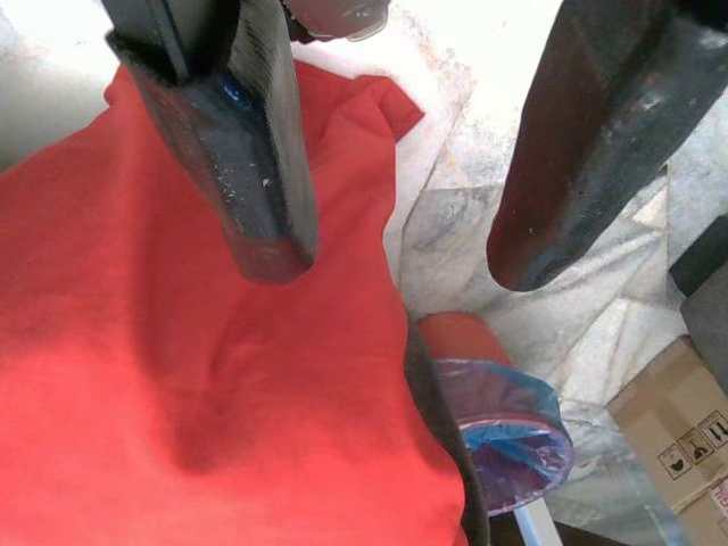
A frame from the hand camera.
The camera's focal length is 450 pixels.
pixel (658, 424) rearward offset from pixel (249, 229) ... 0.81 metres.
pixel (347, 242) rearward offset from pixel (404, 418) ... 0.09 metres.
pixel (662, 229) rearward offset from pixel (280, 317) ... 0.49 metres.
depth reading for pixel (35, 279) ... 0.21 metres.
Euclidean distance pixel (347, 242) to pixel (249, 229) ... 0.26 metres.
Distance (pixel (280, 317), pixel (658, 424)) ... 0.93 metres.
